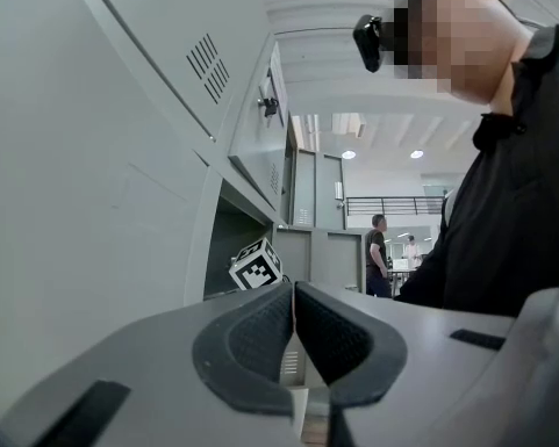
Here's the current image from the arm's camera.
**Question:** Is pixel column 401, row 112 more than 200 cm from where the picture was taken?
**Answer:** No.

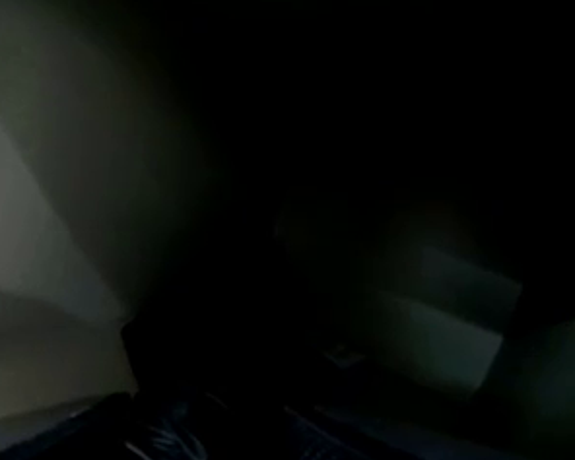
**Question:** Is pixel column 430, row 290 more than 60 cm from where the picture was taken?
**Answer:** No.

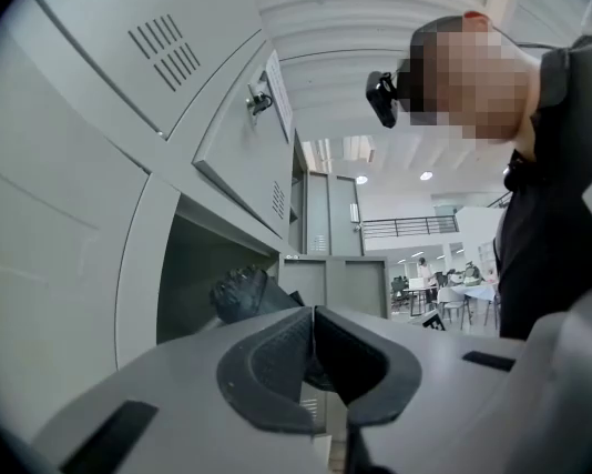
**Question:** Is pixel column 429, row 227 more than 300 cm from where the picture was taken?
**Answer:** Yes.

